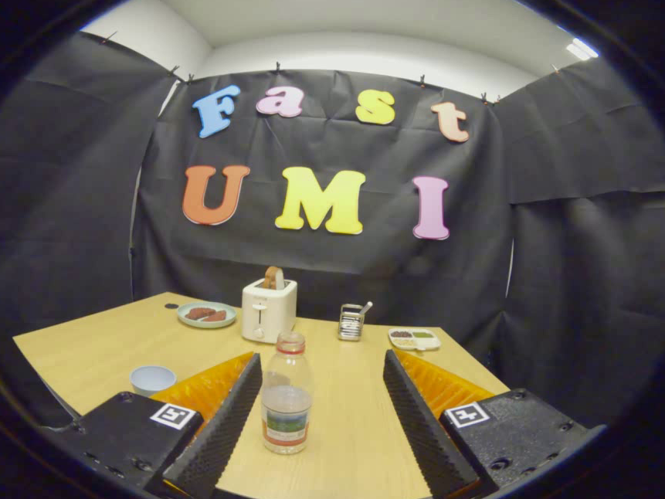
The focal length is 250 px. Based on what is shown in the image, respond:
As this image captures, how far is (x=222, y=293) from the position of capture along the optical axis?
0.986 metres

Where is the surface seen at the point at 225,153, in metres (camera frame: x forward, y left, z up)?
(1.062, 0.509, 0.537)

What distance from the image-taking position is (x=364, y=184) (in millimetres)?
1009

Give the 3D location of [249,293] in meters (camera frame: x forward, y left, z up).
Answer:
(0.623, 0.214, -0.129)

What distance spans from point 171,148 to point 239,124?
1.357 ft

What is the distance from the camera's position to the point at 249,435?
0.889 ft

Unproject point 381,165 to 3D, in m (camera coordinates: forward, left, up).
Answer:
(1.021, -0.210, 0.412)

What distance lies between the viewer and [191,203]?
1033 mm

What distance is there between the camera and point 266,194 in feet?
3.345

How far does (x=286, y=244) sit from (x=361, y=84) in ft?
3.452

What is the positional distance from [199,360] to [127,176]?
44.99 inches

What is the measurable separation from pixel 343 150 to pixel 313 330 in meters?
0.846

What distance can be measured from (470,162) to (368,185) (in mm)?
502

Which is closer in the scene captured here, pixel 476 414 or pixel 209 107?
pixel 476 414

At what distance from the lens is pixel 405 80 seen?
106.6cm

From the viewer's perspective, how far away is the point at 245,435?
0.269m

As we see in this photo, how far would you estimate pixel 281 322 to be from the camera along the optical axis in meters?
0.645

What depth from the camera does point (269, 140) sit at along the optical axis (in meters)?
1.055

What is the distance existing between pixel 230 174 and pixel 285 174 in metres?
0.261

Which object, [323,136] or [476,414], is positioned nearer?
[476,414]

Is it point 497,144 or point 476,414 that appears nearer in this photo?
point 476,414
